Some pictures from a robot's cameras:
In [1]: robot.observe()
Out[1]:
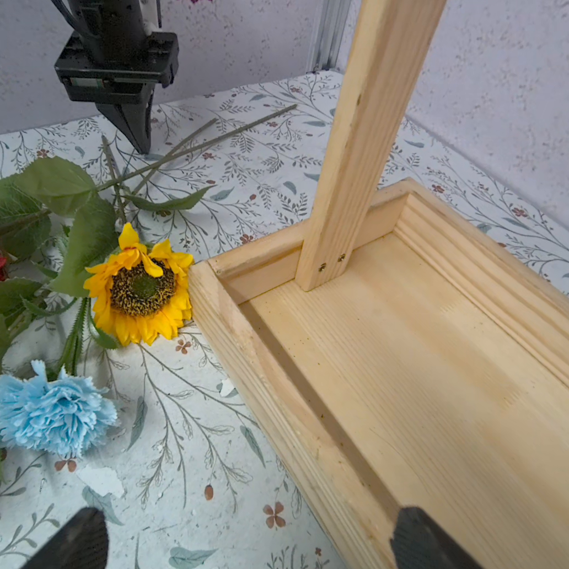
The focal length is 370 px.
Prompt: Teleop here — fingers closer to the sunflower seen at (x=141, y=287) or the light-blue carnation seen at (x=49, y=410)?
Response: the light-blue carnation

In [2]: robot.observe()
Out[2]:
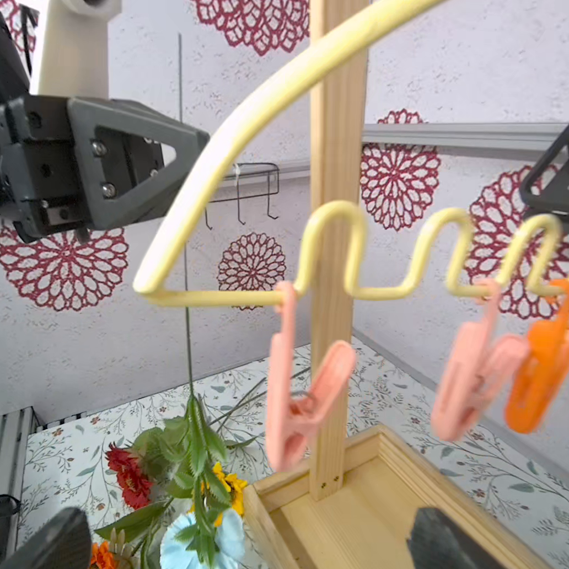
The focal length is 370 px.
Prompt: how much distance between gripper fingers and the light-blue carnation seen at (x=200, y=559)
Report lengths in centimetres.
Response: 29.1 centimetres

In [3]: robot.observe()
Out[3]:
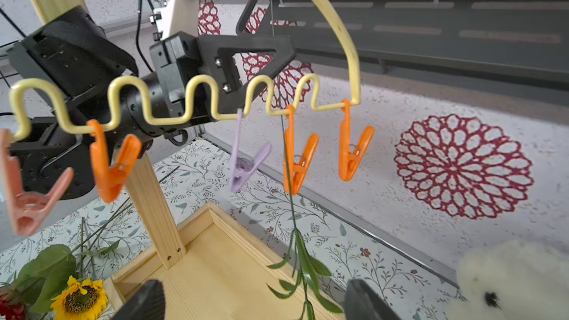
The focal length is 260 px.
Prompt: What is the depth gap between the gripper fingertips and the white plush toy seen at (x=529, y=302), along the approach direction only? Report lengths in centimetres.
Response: 8.0 centimetres

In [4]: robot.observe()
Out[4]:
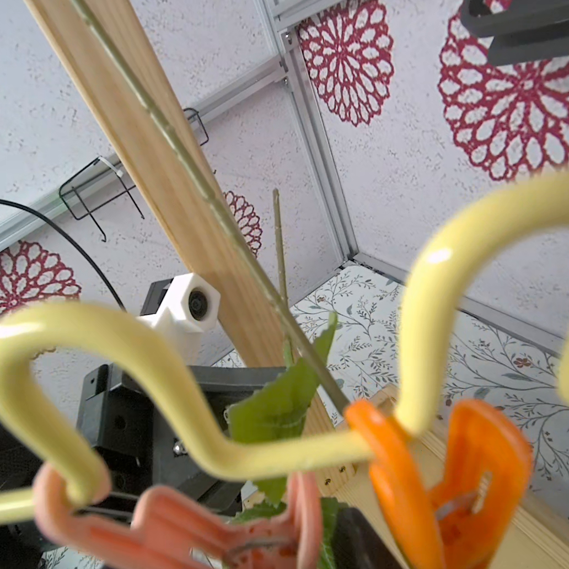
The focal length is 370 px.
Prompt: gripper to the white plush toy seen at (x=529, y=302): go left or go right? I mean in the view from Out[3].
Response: right

